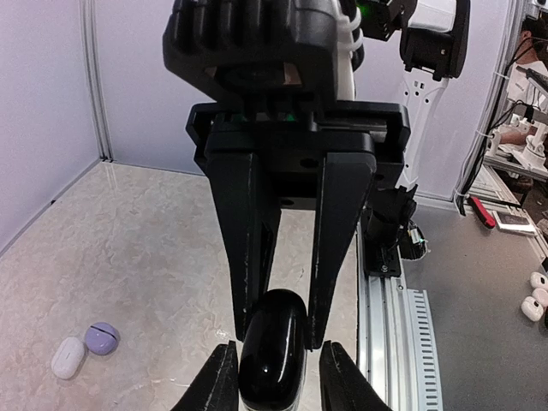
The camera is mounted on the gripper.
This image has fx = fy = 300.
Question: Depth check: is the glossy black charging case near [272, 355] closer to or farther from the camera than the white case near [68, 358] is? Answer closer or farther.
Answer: closer

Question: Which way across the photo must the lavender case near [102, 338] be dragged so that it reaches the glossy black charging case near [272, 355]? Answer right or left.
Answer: right

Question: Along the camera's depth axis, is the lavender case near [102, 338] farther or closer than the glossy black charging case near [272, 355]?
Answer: farther

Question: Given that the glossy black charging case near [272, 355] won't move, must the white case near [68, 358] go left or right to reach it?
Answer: right

